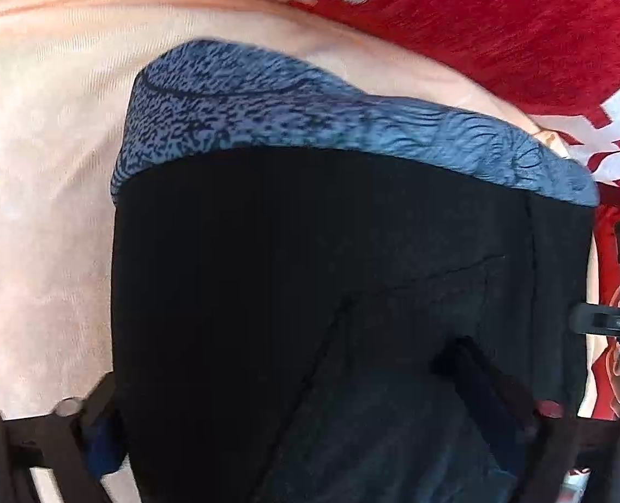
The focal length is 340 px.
Camera-to-surface at (27,349) range? A rough figure will do.
Answer:
11 centimeters
The surface at (169,221) and the surface at (475,117): which one is nearer to the camera?
Answer:
The surface at (169,221)
Work out how far the surface at (77,390) is from the camera's viewpoint. A rough figure will do.
Answer:
12 centimeters
